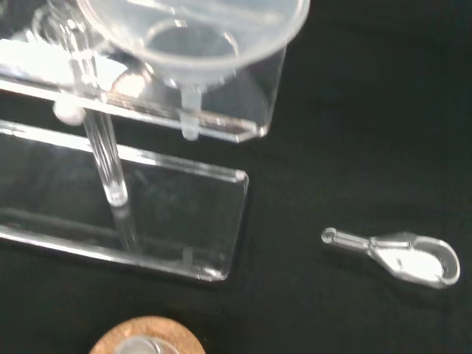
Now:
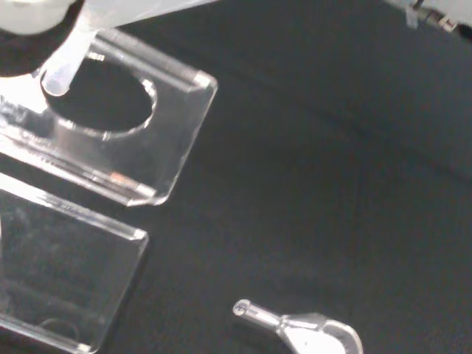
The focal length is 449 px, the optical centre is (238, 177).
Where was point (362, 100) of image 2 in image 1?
[435, 12]
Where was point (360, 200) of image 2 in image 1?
[443, 118]
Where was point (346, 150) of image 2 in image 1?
[423, 69]
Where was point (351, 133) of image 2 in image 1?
[426, 50]
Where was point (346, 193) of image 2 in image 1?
[427, 114]
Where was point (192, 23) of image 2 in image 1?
out of view
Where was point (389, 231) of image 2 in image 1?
out of view
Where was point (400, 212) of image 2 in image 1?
out of view
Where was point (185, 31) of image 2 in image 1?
out of view
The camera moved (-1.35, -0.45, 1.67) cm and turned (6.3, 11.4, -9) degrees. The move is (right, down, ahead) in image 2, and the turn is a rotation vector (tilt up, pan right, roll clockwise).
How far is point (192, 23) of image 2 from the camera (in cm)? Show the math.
Same point in image 1: out of view, so can't triangulate
Depth ~ 52.1 cm
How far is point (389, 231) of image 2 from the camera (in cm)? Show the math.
Same point in image 1: out of view, so can't triangulate
Depth ~ 45.1 cm
